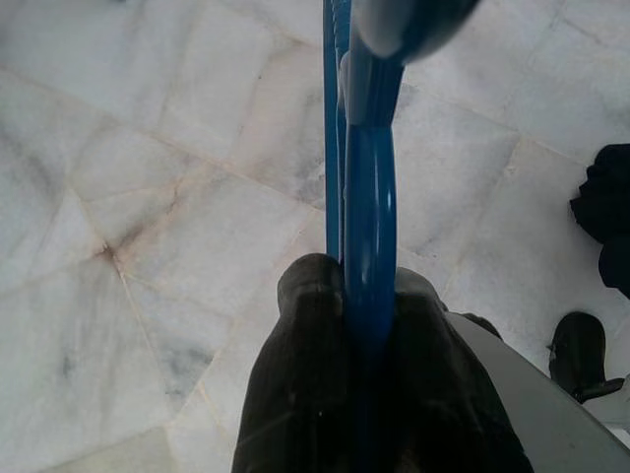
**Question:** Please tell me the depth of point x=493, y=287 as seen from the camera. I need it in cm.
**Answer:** 63.0 cm

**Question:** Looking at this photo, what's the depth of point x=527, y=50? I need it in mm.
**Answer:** 645 mm

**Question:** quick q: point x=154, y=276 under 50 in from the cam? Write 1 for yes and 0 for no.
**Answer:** 1

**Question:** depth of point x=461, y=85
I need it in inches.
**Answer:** 25.6 in

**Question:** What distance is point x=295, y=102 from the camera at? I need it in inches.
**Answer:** 26.6 in

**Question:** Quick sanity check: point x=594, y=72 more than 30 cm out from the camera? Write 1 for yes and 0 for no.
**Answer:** 1

